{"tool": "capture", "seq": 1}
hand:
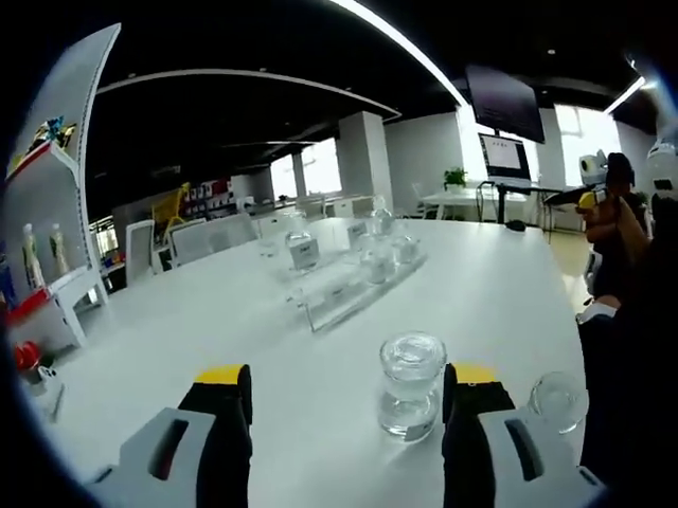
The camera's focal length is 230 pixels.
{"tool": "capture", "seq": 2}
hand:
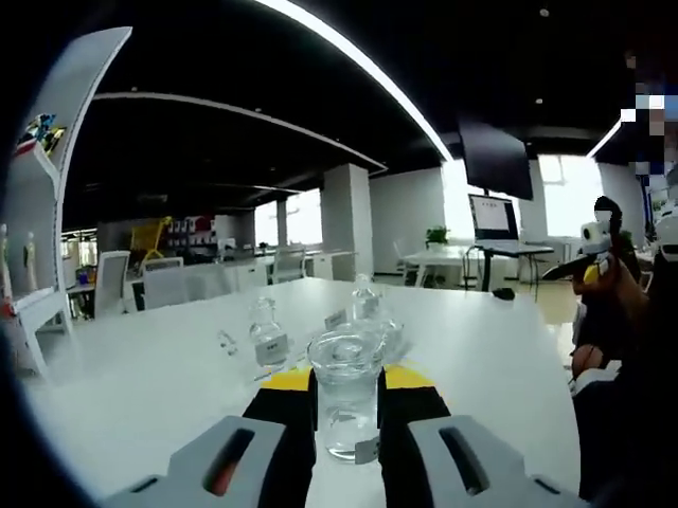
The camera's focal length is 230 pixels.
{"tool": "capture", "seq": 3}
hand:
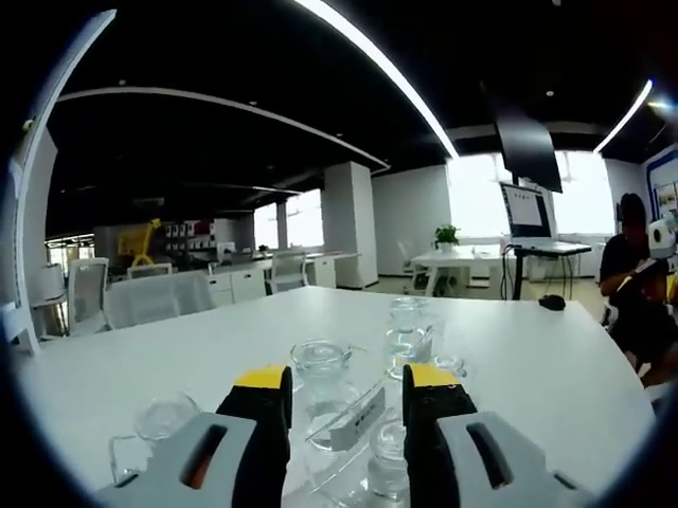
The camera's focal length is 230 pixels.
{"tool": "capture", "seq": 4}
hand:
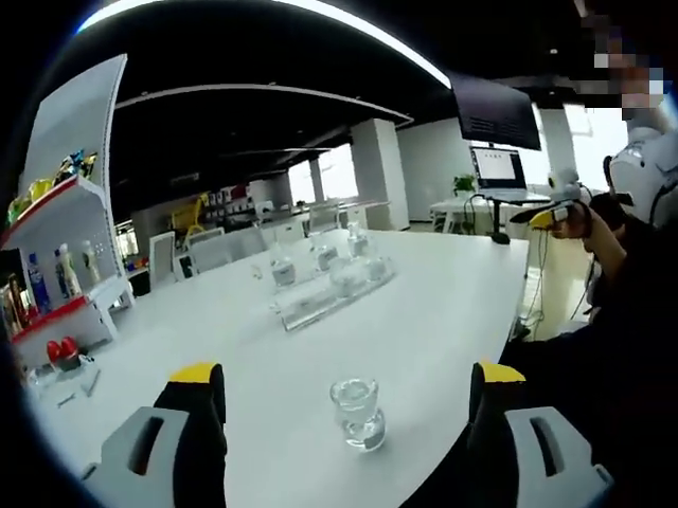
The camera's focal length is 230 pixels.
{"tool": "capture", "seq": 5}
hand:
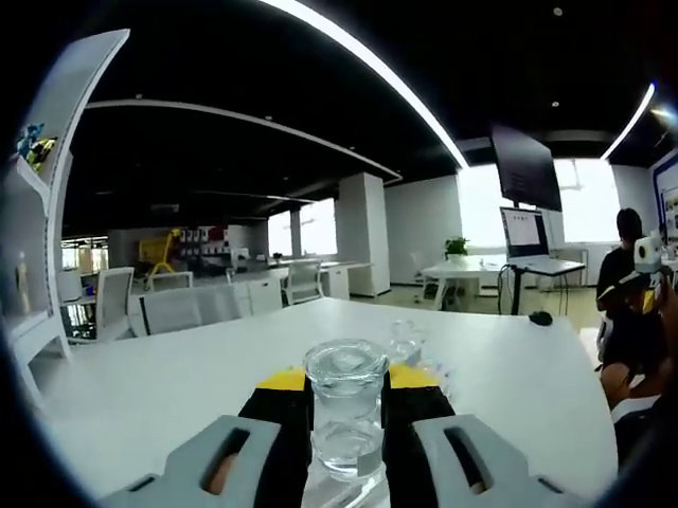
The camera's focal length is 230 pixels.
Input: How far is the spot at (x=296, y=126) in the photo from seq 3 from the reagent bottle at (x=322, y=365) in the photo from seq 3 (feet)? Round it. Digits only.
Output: 11
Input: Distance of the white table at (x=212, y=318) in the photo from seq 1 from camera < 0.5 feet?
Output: Nope.
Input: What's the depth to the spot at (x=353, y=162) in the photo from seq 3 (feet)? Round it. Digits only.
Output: 14
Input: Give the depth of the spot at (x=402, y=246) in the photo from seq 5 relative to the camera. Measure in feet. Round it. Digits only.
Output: 18
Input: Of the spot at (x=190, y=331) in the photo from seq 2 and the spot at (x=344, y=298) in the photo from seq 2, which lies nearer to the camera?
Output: spot at (x=190, y=331) in the photo from seq 2
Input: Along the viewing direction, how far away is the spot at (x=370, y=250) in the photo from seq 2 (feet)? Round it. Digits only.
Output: 16
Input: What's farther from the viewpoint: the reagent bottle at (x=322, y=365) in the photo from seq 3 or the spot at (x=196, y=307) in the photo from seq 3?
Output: spot at (x=196, y=307) in the photo from seq 3
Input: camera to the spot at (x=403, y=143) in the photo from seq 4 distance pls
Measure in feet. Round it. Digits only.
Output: 17
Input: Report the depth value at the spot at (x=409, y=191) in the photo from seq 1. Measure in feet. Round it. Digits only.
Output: 17
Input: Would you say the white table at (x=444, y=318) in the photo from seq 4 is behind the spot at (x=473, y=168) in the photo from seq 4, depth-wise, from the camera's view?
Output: Nope.
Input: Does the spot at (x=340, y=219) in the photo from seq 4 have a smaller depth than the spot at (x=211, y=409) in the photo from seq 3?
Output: Nope.
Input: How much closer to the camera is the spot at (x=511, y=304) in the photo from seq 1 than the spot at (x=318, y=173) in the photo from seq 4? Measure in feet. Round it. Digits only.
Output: 19
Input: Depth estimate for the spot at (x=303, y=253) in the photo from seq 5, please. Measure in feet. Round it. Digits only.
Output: 19
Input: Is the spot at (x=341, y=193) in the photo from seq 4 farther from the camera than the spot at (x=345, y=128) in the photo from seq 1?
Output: Yep.
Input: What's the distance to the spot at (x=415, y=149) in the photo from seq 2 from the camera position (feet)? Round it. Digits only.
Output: 14
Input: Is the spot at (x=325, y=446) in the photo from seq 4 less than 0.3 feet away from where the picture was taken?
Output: Nope.
